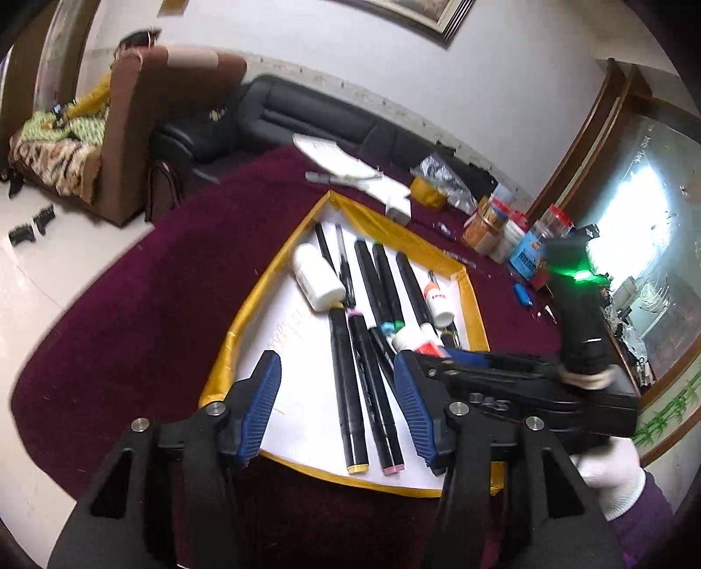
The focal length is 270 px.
Which has the larger depth value, the surface at [286, 256] or the surface at [296, 374]?
the surface at [286, 256]
From this vantage point, how far off is the surface at [477, 239]? In mm, please.
565 millimeters
Report the depth value at the surface at [323, 321]. In mm, please.
234 millimeters
So how far away from us is the surface at [235, 151] in this picture? In mm, please.
1292 millimeters
For this image, is the surface at [197, 282] less than 100 millimeters away from the camera?
no
Give the 3D distance separating the surface at [291, 319] and the surface at [296, 374]. In mm, please.
50 millimeters
How far is the surface at [291, 319] from me, looking through this camera? In mm, please.
221 millimeters
